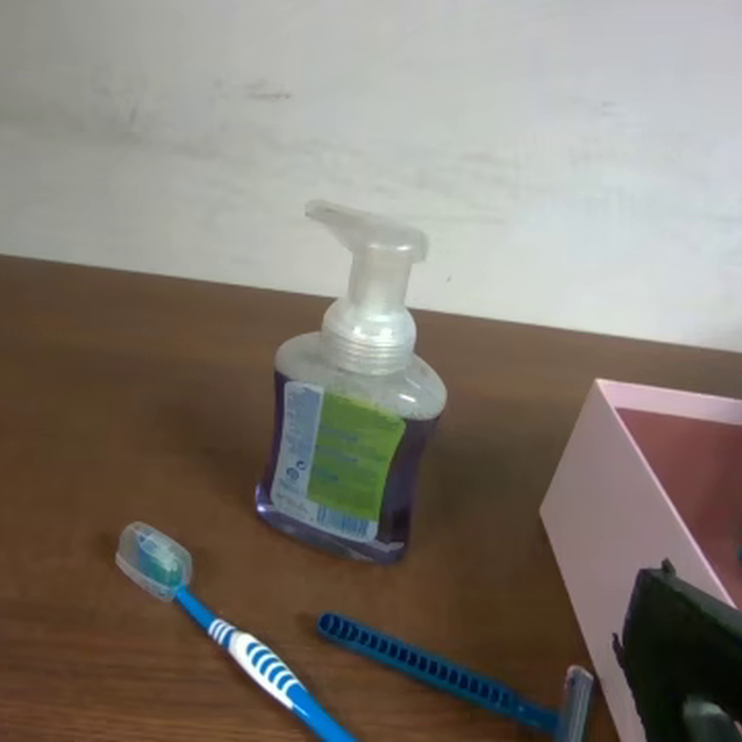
Forward gap along the gripper's pointing direction between gripper tips and the bottle @ (361, 394)? No need to be exact. -> about 19 cm
Along the approach direction, how far must the gripper still advance to reach the blue-and-white toothbrush @ (151, 555)? No need to be exact. -> about 16 cm
Give me the side offset to the blue-and-white toothbrush @ (151, 555), measured from the fingertips. No need to be exact. -> 7 cm to the left
